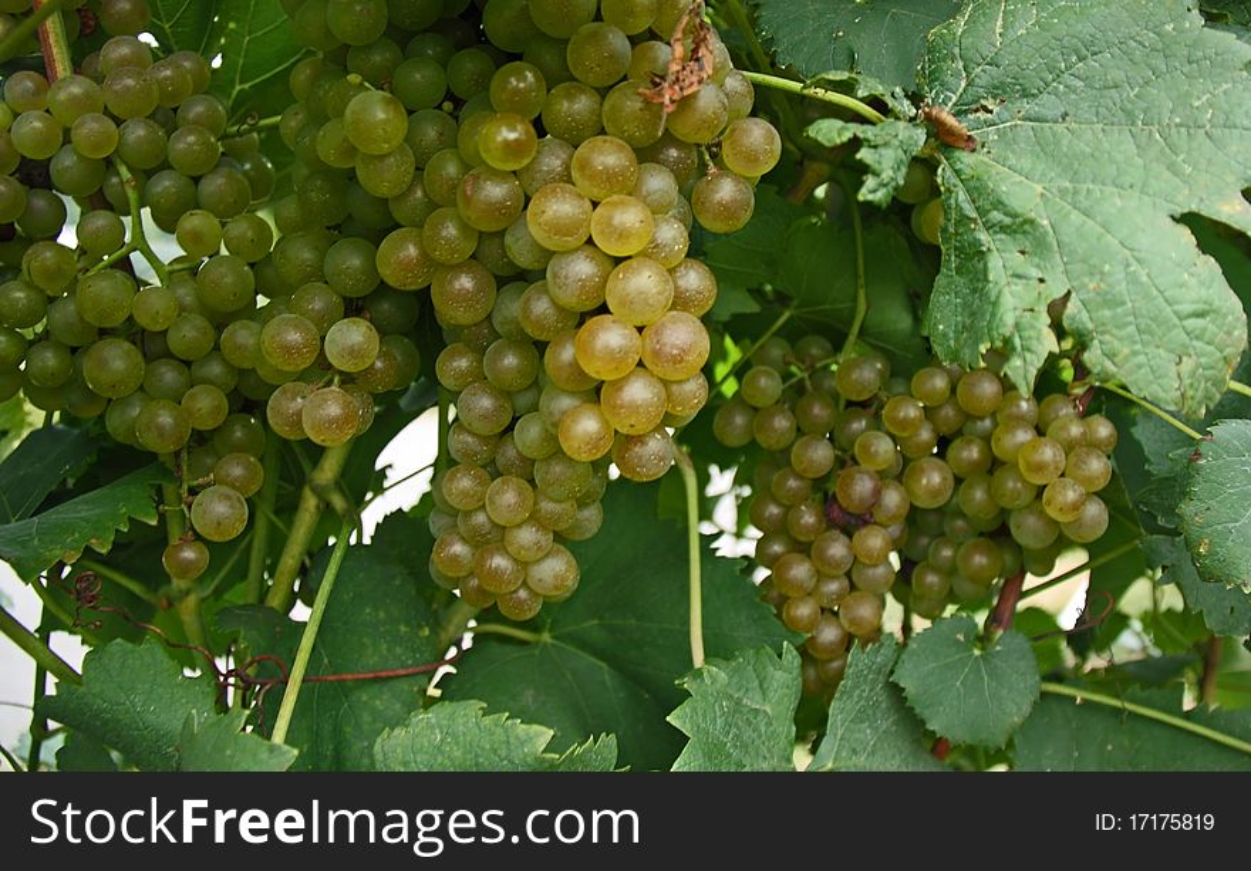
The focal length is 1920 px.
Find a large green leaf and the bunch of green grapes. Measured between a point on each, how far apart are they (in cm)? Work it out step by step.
Large green leaf: at (619, 637), depth ≈ 58.8 cm
Bunch of green grapes: at (904, 488), depth ≈ 57.5 cm
Difference in the image plane ≈ 9.7 cm
Depth difference = 58.8 − 57.5 = 1.3 cm
Straight-line distance = √(difference in the image plane² + depth difference²) = √(9.7² + 1.3²) = 9.8 cm
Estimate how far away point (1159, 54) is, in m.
0.49
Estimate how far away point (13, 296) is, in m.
0.52
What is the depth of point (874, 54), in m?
0.53
